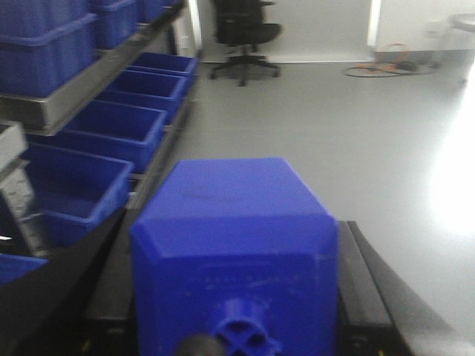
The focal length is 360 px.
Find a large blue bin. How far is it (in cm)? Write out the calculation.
Pixel: (234, 241)
Edges: (133, 256), (337, 256)
Size in the image = 337 − 133 = 204 px
True size ≈ 4.4 cm
Distance = focal length × true size ÷ size in the image = 360 × 4.4 ÷ 204 = 7.8 cm
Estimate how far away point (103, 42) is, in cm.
131.0
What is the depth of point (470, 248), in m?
1.428
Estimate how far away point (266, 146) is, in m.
2.244
